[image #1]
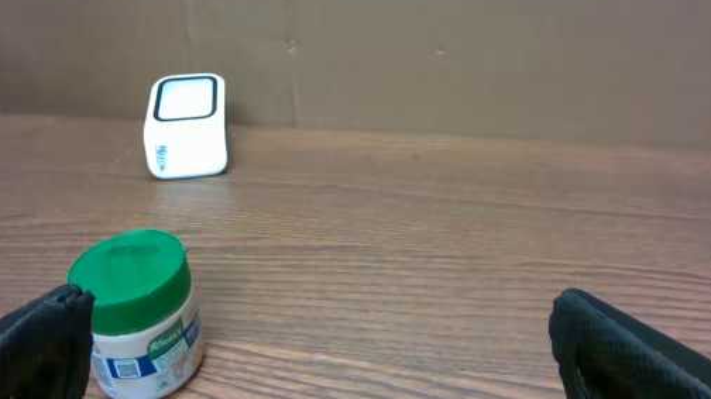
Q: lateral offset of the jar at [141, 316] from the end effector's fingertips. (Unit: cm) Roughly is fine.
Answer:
About 10 centimetres left, I think.
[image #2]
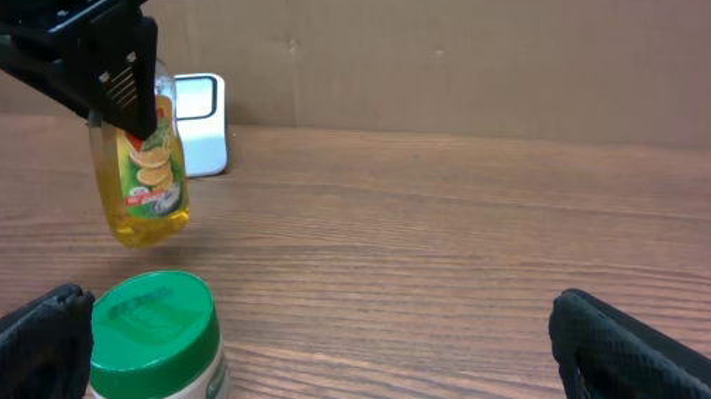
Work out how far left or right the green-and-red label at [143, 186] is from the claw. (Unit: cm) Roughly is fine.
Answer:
Around 14 centimetres left.
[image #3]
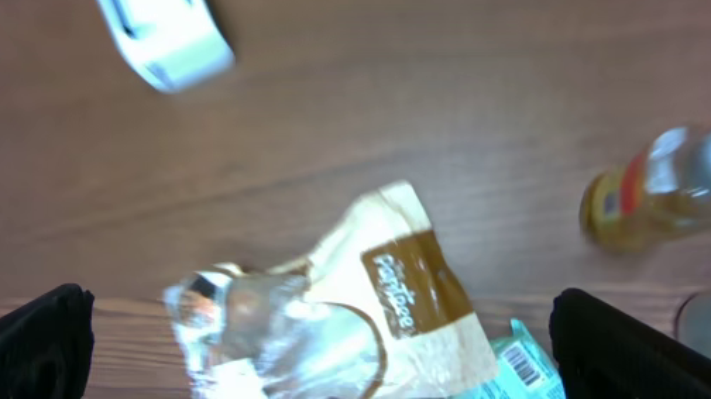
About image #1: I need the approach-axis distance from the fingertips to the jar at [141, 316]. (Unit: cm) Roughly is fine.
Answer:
11 centimetres from the fingertips.
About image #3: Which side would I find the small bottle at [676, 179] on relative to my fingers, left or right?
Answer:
Hmm, right.
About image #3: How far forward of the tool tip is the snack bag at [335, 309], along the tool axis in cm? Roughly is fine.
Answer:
18 centimetres or so.
